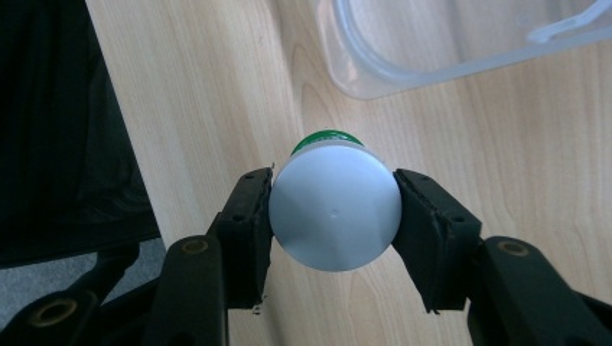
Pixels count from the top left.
I need the width of the small white bottle. (Unit: centimeters) Return JSON.
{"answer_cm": 3.8}

Depth reading at the box? (Unit: centimeters) Return JSON.
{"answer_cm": 22.6}

the depth at the small white bottle? (Unit: centimeters) Return JSON.
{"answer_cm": 8.9}

